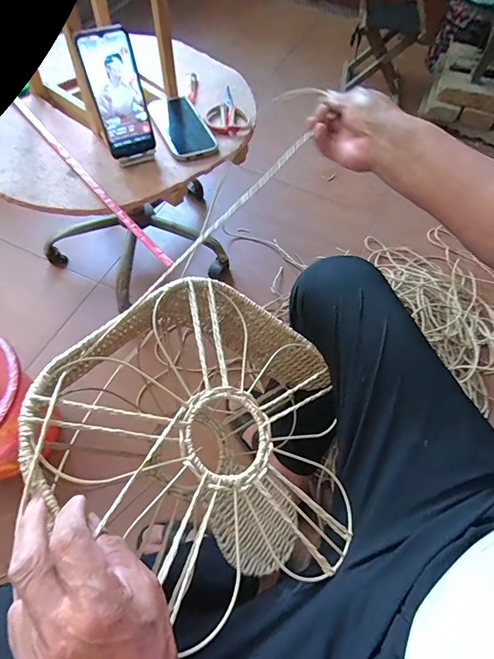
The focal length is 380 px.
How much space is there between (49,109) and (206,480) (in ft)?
2.296

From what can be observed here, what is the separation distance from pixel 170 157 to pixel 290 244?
497 mm

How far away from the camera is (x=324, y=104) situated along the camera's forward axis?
487mm

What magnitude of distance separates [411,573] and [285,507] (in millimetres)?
173

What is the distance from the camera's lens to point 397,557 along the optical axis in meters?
0.372

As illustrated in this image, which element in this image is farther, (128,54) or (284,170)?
(284,170)

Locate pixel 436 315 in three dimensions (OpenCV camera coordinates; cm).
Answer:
(48.0, -3.6, 96.5)

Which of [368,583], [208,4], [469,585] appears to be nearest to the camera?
[469,585]

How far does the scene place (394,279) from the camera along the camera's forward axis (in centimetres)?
94.1

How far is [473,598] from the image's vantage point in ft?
0.937

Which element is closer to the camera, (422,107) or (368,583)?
(368,583)

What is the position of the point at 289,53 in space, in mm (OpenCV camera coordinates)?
(165, -1069, 1478)

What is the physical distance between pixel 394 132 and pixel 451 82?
113.5 cm

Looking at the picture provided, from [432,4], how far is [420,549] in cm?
161.4

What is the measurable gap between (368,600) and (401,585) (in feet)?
0.110

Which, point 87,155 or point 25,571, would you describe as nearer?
point 25,571

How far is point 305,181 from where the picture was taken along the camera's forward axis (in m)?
1.191

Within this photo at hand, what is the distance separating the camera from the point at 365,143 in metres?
0.431

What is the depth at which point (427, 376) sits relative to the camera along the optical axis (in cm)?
43.0

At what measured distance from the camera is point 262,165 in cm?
119.4

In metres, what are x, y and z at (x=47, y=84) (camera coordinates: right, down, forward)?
(-0.366, -0.449, 0.699)

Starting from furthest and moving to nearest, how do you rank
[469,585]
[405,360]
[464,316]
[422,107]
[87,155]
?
1. [422,107]
2. [464,316]
3. [87,155]
4. [405,360]
5. [469,585]

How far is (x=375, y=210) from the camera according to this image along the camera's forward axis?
3.785 ft
